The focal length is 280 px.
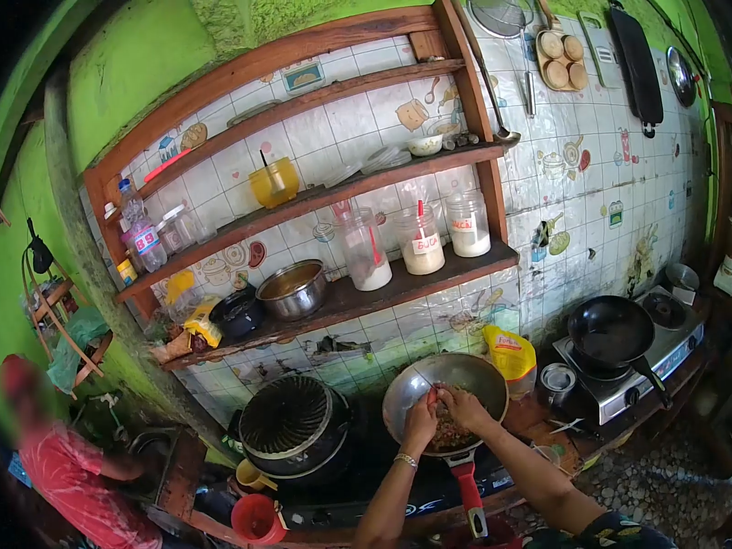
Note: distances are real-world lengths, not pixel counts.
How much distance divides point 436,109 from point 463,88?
0.276 ft

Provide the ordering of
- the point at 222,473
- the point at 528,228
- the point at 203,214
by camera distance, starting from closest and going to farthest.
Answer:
the point at 203,214 → the point at 528,228 → the point at 222,473

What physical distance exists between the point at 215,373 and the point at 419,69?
107.2 centimetres

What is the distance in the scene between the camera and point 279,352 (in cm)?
82.0

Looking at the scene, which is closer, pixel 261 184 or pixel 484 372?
pixel 261 184

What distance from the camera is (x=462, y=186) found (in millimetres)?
642

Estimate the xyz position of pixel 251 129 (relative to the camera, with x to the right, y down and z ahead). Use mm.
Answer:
(-250, -309, 508)

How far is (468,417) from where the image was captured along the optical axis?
0.44 meters

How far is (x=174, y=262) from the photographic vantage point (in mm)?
535

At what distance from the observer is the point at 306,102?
47.4 cm

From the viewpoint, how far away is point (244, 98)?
51.7 centimetres

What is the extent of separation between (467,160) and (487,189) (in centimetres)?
16.8

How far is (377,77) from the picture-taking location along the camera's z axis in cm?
45.5

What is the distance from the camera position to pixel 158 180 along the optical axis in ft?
1.68

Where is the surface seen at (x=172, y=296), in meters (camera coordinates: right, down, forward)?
(-0.484, 0.050, 0.577)

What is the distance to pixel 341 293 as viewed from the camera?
2.160 feet

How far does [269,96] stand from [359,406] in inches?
30.34

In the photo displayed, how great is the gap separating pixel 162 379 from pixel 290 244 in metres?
0.58

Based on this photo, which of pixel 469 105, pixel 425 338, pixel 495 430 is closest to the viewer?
pixel 495 430

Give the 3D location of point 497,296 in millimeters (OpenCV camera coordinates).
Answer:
(399, 66, 790)

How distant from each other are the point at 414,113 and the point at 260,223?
41.6 cm

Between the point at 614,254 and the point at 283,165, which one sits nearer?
the point at 283,165

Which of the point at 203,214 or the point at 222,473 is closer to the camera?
the point at 203,214
